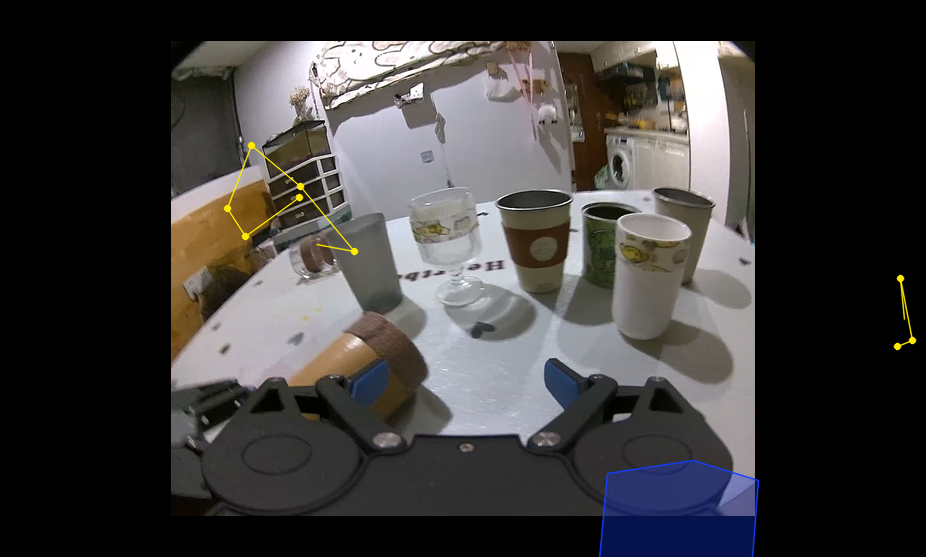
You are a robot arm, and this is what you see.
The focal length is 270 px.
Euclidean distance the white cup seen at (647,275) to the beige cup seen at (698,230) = 13.9 cm
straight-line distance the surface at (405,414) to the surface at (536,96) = 127.9 cm
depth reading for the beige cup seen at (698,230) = 21.2 cm
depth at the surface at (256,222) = 116.3 cm
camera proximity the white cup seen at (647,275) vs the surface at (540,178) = the white cup seen at (647,275)
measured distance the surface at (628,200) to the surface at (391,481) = 68.5 cm
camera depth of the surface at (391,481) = 4.3 cm
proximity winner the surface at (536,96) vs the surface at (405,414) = the surface at (405,414)
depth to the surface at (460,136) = 109.9 cm
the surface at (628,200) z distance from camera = 53.8 cm
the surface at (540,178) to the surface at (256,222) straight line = 156.9 cm
